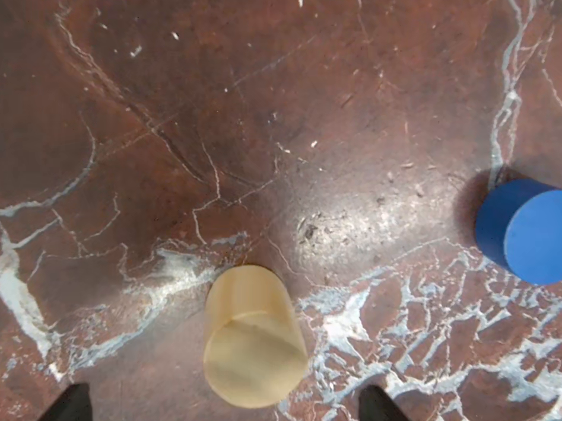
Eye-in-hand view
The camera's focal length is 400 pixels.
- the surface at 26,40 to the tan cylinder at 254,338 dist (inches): 4
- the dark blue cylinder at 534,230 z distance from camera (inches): 6
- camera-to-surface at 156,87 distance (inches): 5
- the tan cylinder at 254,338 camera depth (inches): 5
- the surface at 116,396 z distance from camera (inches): 6
